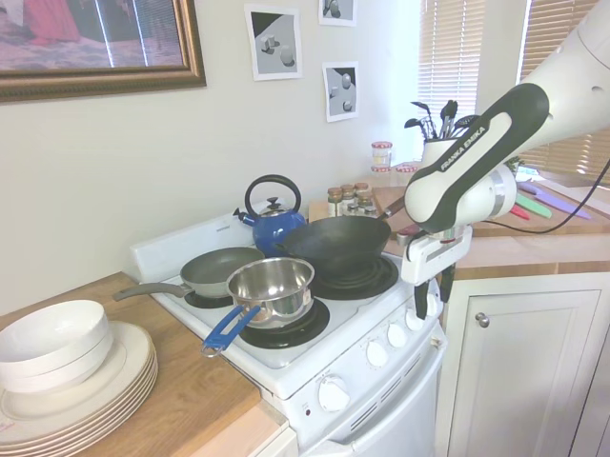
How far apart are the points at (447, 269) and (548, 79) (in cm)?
43.8
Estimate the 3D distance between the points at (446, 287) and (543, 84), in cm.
46.6
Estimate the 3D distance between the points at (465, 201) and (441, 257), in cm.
20.2
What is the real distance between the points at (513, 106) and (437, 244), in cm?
31.4
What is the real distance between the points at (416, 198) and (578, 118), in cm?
21.5
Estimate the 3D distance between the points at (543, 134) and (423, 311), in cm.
42.6
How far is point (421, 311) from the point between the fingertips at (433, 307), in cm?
4.2
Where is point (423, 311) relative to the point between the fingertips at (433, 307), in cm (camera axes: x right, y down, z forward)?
-3.0, 0.1, -3.1
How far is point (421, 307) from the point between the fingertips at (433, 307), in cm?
4.7
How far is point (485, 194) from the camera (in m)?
0.556
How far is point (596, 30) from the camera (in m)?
0.368
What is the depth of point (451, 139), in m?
0.634
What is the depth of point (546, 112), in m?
0.408
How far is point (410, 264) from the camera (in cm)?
67.2
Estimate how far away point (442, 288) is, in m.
0.790
